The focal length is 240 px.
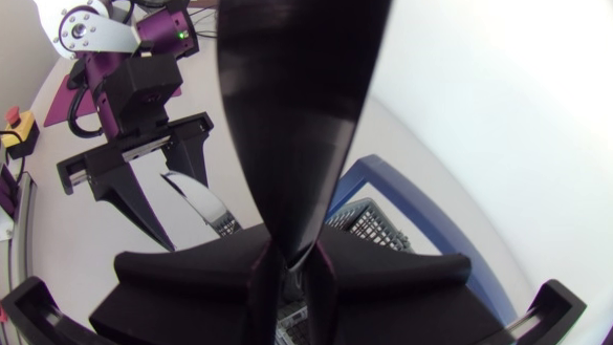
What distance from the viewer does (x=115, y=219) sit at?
0.788ft

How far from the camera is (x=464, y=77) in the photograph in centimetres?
47.4

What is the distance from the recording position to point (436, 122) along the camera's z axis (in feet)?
1.906

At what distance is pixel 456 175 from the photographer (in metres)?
0.567

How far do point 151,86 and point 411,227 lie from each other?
0.431 metres

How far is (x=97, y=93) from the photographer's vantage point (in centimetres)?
13.9

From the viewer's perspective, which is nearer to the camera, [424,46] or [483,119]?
[483,119]

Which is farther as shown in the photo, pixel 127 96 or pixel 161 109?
pixel 161 109

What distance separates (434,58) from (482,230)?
464 millimetres

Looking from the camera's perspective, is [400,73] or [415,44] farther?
[400,73]

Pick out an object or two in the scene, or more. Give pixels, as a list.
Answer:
- black utensil [297,108]

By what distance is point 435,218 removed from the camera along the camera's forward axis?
0.109m

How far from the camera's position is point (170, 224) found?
0.270 meters

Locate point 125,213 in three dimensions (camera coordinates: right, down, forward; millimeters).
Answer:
(-144, 35, 148)

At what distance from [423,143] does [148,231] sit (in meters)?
0.679

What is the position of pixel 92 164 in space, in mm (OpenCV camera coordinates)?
(-153, -3, 120)

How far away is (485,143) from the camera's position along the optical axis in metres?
0.477

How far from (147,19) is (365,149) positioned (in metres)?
0.465
